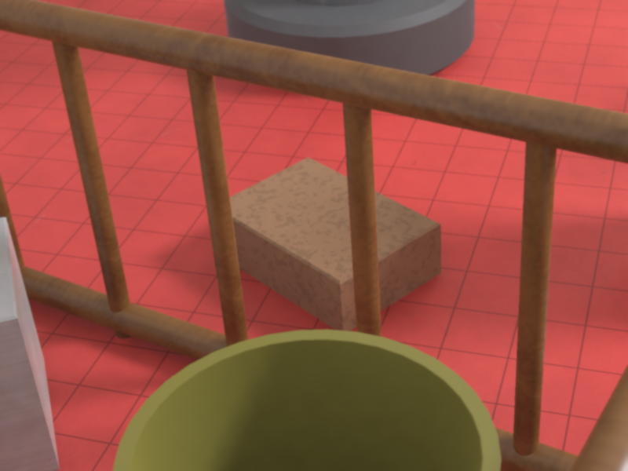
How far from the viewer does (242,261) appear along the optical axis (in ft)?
1.35

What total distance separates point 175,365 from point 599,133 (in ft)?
0.59

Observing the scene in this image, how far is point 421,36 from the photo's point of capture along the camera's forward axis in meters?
0.52

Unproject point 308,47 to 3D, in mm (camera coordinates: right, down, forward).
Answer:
(-2, -87, 516)

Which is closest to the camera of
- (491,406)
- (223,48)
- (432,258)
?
(223,48)

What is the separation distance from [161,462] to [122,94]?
368mm

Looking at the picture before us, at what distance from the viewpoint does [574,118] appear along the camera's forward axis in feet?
0.81

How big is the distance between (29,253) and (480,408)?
0.922 ft

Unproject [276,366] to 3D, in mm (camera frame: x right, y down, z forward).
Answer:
(-7, 25, 214)

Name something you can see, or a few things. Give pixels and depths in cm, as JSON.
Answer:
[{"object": "box", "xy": [315, 242], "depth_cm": 38.7}]

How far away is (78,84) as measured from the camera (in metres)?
0.33

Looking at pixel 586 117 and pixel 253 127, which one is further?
pixel 253 127

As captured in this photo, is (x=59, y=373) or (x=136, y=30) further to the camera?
(x=59, y=373)

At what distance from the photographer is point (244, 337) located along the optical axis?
1.165 feet

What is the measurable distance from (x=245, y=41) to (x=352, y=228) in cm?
5.7

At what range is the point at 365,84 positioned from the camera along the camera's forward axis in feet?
0.89

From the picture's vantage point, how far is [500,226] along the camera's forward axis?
16.86 inches

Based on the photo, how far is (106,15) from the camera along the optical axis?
1.031ft
